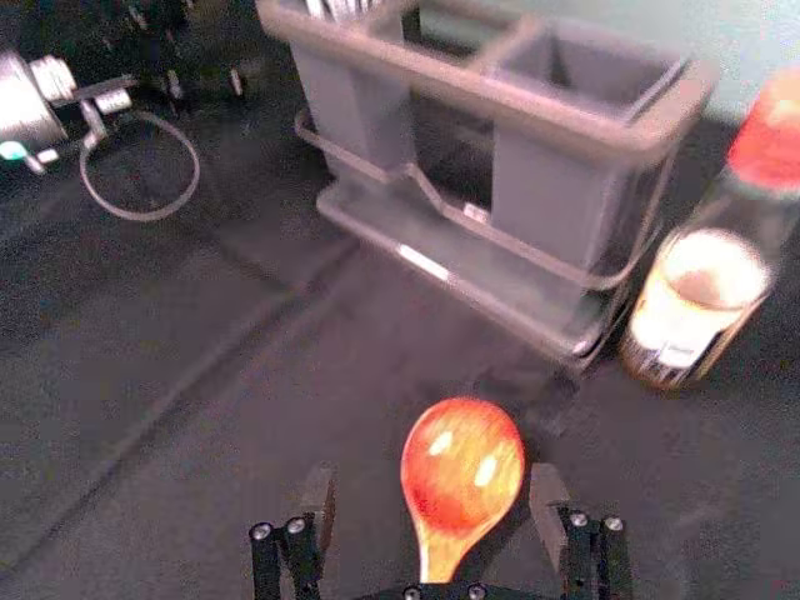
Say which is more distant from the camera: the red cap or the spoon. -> I'd go with the spoon.
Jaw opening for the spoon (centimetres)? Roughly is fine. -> I'd estimate 6 cm.
